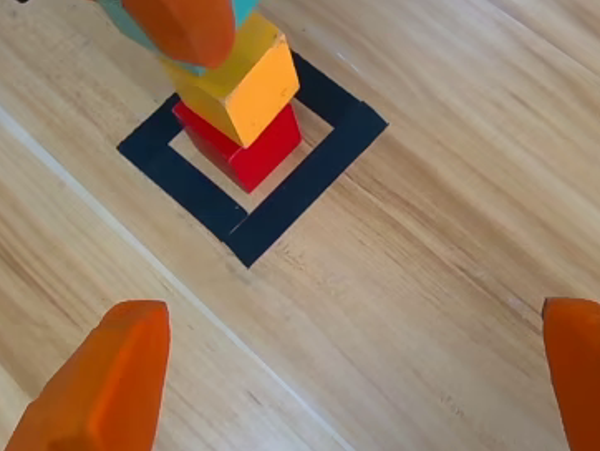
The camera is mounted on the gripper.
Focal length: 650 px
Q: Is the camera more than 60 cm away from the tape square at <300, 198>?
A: no
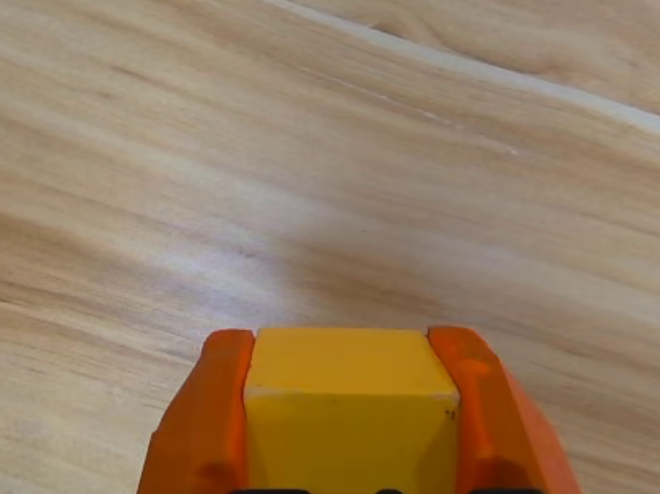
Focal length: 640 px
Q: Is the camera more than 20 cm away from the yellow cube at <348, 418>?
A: no
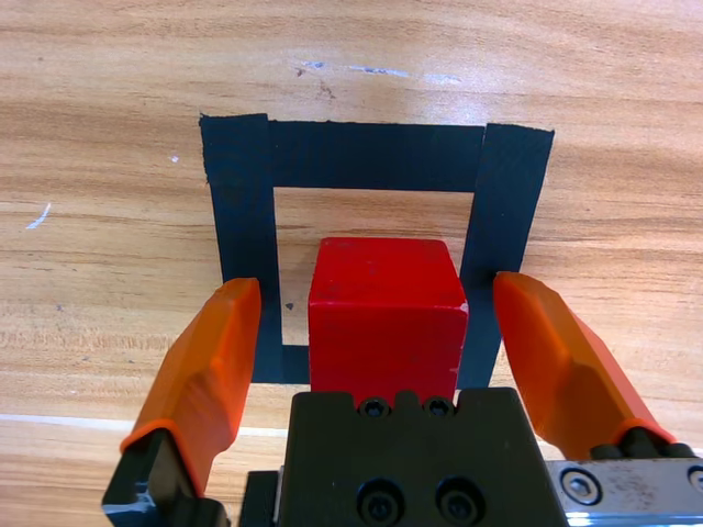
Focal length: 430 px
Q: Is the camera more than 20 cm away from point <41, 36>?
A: no
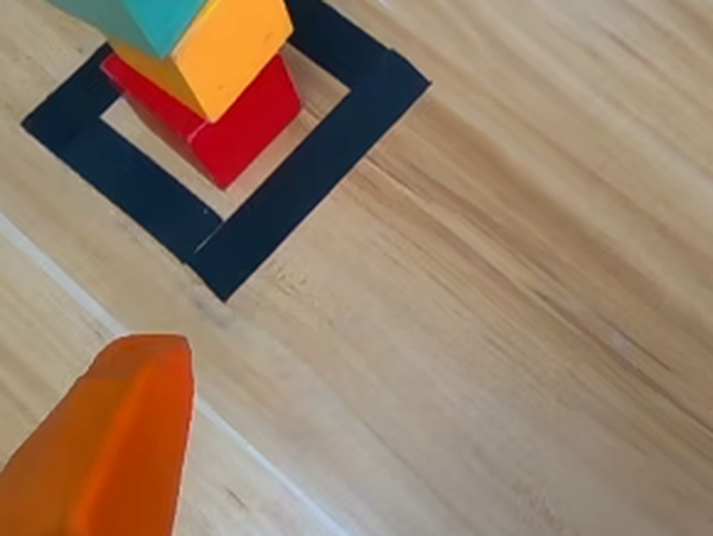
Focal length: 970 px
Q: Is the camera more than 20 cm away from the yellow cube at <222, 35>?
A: yes
